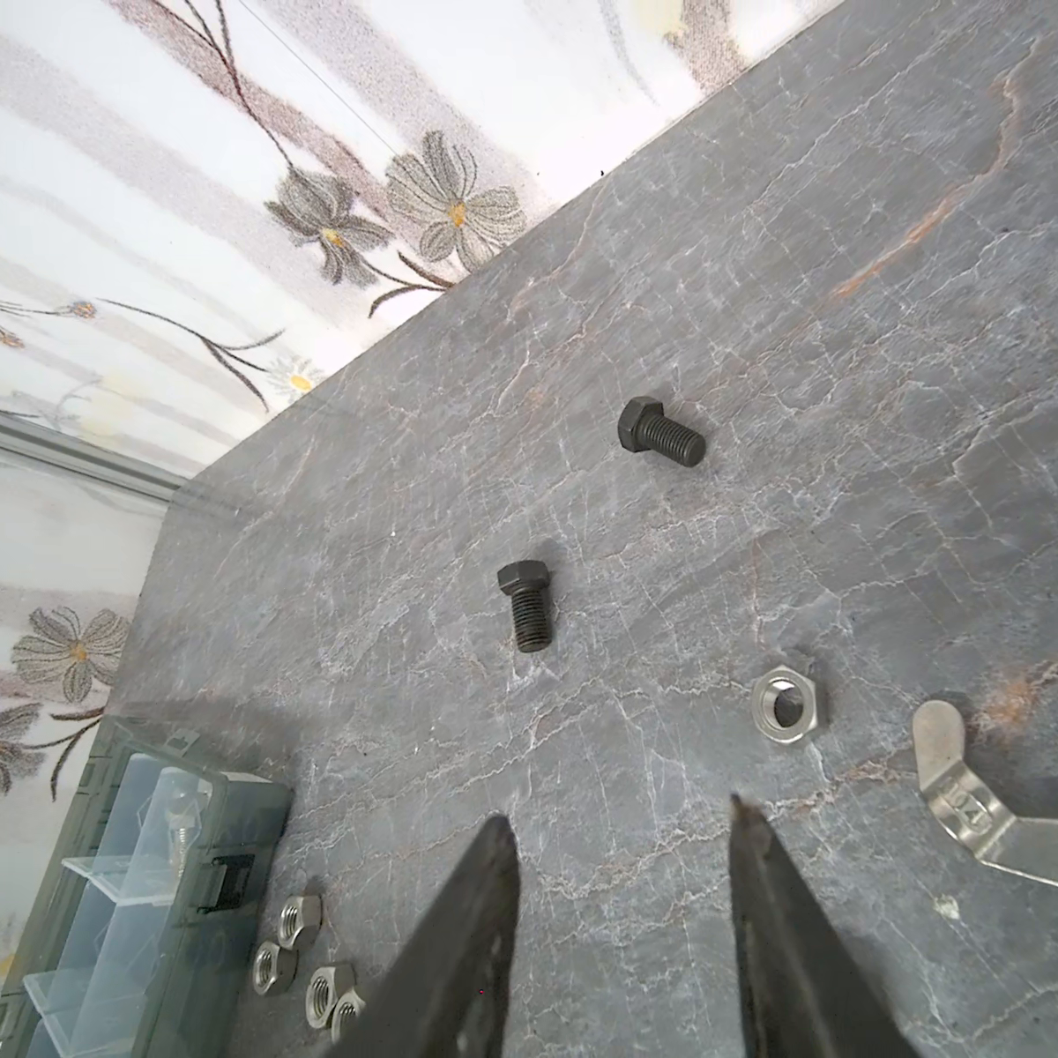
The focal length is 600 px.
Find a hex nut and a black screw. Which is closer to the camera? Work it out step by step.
Hex nut: pixel (301, 912), depth ~ 32.9 cm
Black screw: pixel (647, 428), depth ~ 28.2 cm
Compare the depths: 28.2 < 32.9
Answer: black screw
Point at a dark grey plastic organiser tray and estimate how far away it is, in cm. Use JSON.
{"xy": [130, 964], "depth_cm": 36.2}
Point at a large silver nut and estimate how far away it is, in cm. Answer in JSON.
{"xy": [277, 960], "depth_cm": 32.9}
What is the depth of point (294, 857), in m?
0.368
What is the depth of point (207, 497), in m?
0.684
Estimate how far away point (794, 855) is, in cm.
20.2
